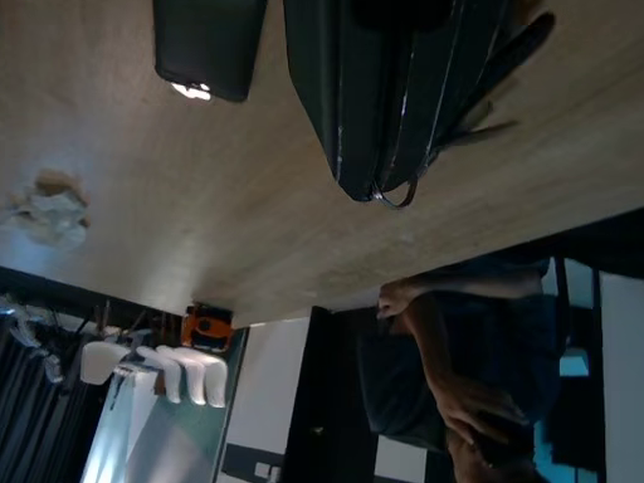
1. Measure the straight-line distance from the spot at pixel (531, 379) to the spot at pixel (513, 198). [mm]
657
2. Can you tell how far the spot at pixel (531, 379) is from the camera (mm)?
971
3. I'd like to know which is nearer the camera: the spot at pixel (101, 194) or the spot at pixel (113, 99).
spot at pixel (113, 99)
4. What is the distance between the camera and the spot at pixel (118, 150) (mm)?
471
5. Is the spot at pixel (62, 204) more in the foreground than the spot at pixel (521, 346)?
Yep.
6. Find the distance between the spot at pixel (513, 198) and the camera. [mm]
441
